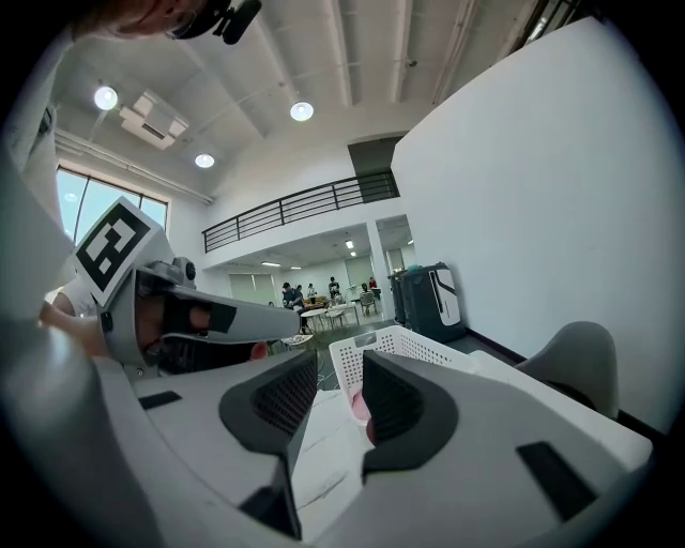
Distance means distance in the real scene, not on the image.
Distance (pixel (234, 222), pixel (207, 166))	1.94 meters.
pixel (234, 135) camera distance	3.55 meters.
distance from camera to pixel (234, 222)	4.45 meters.
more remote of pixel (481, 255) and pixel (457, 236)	Pixel (457, 236).
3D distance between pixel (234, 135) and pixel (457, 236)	6.30 meters.
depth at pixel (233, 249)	4.37 meters.
